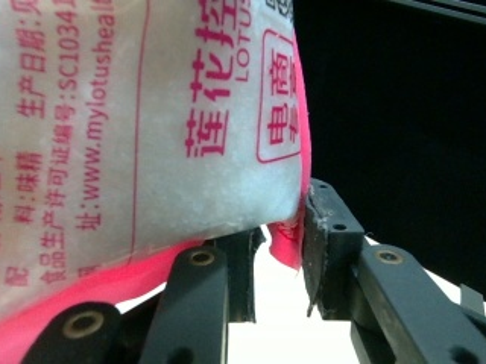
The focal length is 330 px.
the spot at pixel <228, 168> range from camera: 0.08 m
Distance (the spot at pixel <421, 282>, the spot at pixel <228, 168>): 0.05 m
the spot at pixel <163, 339> depth: 0.05 m
direct distance the spot at pixel <163, 339>–the spot at pixel <166, 213>: 0.03 m
distance camera to the spot at pixel <304, 207>: 0.09 m
closer to camera (the spot at pixel <421, 282> vs the spot at pixel <280, 182>): the spot at pixel <421, 282>
the spot at pixel <242, 172> depth value: 0.08 m
